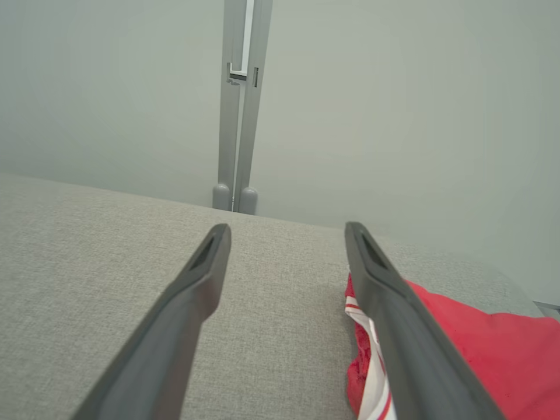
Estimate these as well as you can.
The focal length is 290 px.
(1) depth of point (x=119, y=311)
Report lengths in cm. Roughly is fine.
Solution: ~24 centimeters
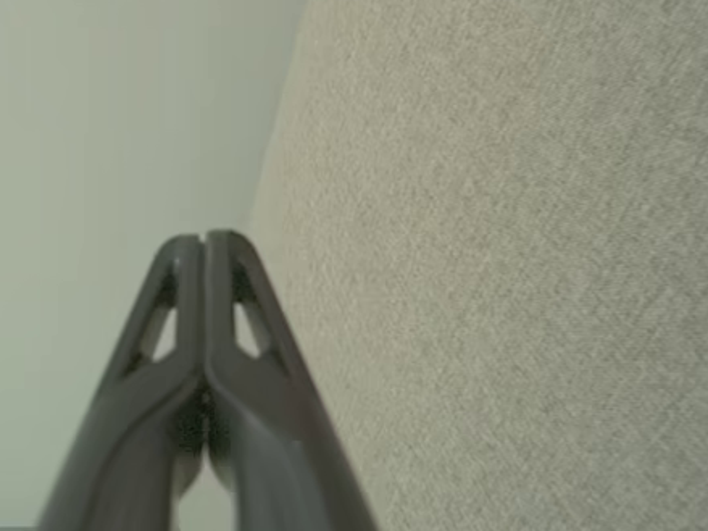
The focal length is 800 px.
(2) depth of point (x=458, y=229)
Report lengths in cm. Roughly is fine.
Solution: ~26 centimeters
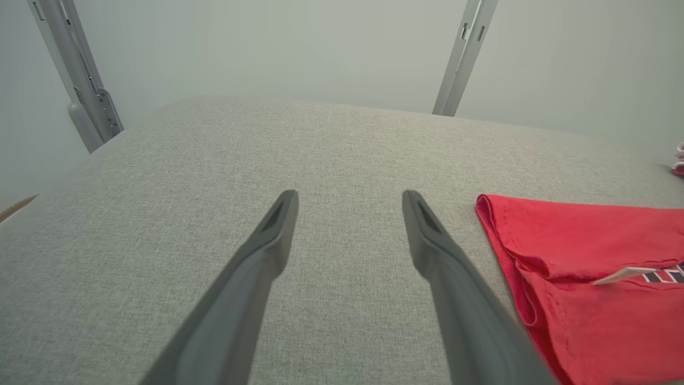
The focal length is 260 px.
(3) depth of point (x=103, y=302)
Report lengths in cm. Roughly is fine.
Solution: ~16 centimeters
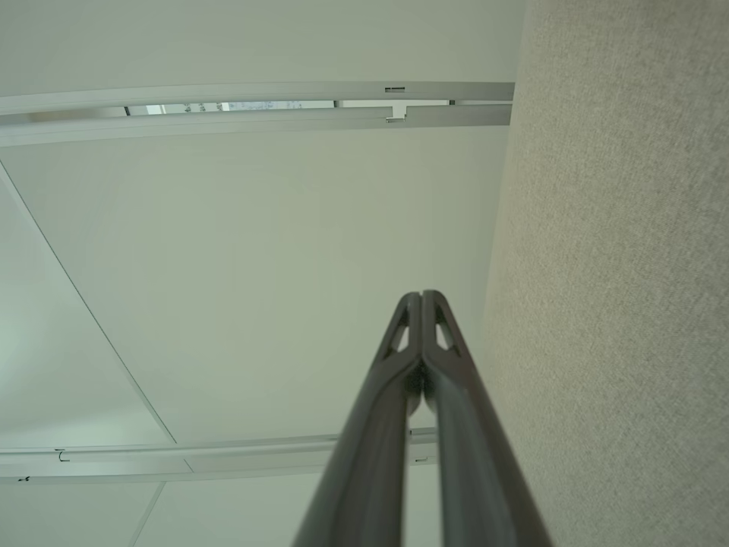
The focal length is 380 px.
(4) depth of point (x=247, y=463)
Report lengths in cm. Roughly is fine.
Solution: ~125 centimeters
